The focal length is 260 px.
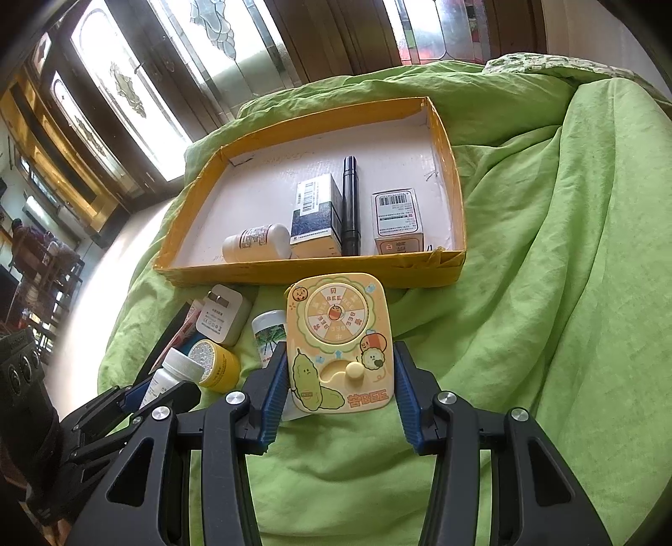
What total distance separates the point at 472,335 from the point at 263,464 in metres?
0.176

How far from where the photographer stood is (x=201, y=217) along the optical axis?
0.309 m

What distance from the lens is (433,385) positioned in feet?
0.268

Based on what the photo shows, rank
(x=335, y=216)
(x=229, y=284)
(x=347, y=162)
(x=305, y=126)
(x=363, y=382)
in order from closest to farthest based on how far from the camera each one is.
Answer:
(x=363, y=382), (x=335, y=216), (x=229, y=284), (x=347, y=162), (x=305, y=126)

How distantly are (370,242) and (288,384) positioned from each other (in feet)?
0.458

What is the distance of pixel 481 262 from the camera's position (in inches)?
7.13

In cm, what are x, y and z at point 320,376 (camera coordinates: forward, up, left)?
(10.0, -3.8, 0.7)

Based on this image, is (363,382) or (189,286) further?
(189,286)

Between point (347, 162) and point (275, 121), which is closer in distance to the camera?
point (347, 162)

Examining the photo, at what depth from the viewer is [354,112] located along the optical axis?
10.70 inches

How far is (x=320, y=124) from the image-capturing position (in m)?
0.293

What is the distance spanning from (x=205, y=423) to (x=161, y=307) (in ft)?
0.830

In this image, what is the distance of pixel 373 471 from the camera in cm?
13.2

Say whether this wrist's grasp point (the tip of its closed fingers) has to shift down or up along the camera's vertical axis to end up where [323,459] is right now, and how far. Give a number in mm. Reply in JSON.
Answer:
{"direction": "down", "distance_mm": 83}

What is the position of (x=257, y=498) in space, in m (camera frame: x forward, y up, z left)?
(0.125, -0.148, 0.056)

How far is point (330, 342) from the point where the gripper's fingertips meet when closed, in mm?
28

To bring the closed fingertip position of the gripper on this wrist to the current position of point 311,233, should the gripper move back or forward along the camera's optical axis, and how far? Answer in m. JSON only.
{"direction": "forward", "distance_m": 0.060}

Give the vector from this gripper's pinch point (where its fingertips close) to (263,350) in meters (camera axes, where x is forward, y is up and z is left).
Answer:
(0.039, -0.010, 0.053)

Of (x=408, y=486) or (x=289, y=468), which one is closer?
(x=408, y=486)

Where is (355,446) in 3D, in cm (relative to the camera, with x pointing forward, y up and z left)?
(14.2, -10.4, -1.1)

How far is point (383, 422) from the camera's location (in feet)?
0.476

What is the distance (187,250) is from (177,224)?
0.122 ft

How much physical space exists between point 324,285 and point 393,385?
0.052 m

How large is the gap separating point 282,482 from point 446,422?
139mm

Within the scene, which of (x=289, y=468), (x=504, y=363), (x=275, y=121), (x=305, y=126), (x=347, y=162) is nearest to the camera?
(x=504, y=363)

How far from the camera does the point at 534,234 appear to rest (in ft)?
0.531

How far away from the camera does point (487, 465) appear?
113 millimetres
